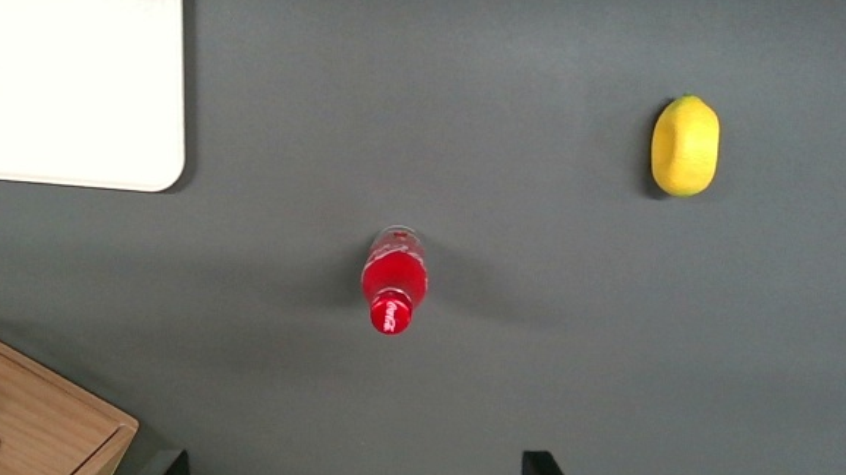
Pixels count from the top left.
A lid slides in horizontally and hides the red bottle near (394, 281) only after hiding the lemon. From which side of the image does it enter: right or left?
Right
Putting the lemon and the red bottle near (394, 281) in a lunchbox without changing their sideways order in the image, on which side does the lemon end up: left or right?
Right
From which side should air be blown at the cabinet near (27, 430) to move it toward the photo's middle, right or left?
Left
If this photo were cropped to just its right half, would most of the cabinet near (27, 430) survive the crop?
No
